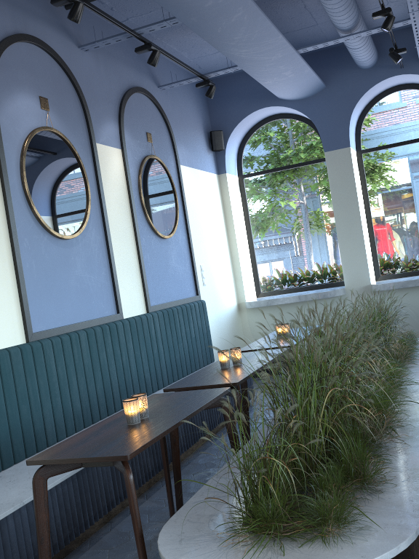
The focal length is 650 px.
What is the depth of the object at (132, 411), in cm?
312.5
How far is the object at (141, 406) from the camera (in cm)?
321.8
